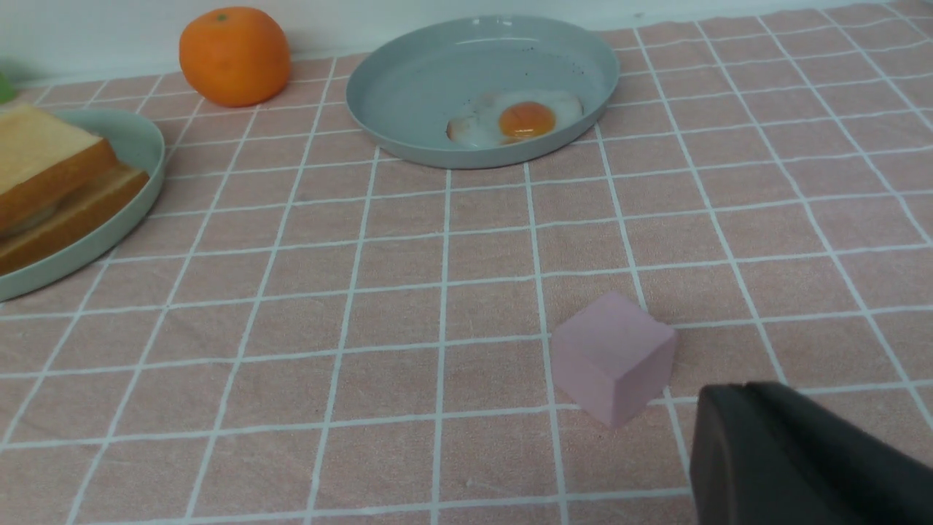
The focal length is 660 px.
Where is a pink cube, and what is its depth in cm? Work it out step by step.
Pixel: (612, 356)
Edges: (570, 318), (658, 395)
Size in pixels = √((658 - 570)² + (395 - 318)²) = 117 px
Real size ≈ 4.8 cm
Distance = focal length · real size / size in pixels = 660 · 4.8 / 117 = 27.1 cm
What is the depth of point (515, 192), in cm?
38.9
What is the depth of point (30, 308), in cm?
35.5
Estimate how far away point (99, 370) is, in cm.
31.9
